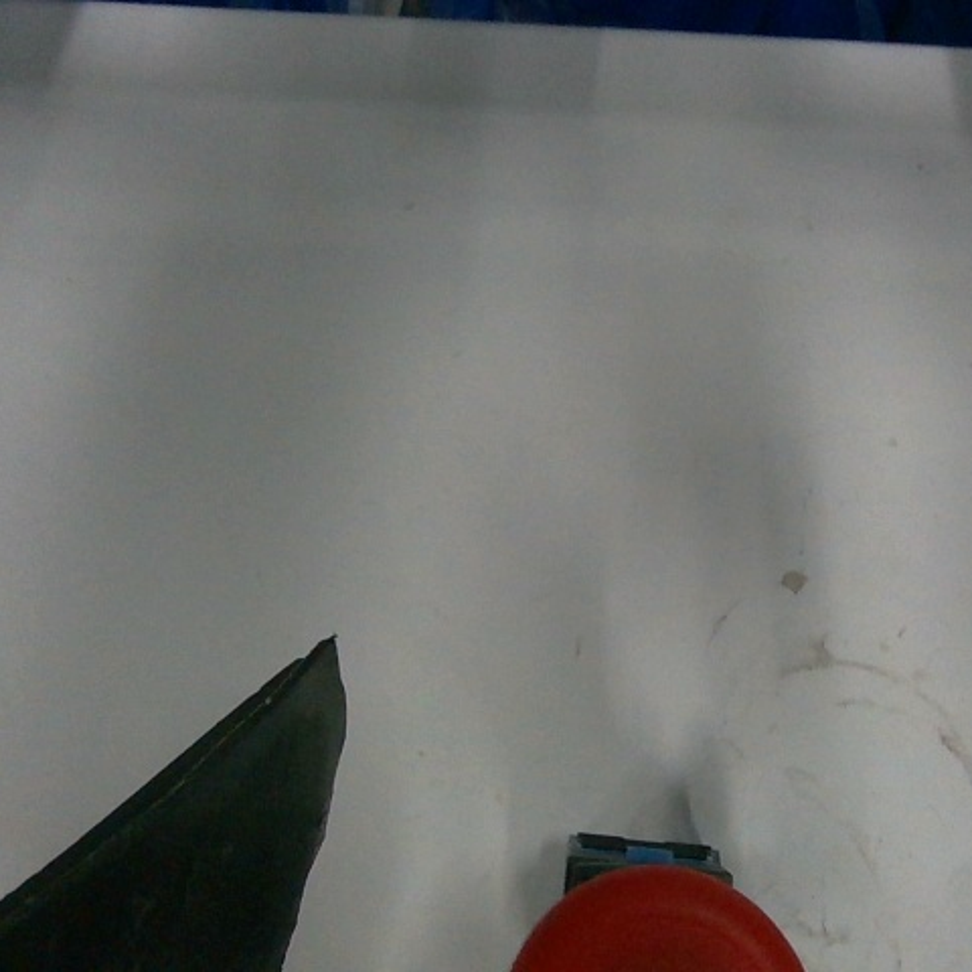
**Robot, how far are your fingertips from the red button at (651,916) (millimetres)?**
26 mm

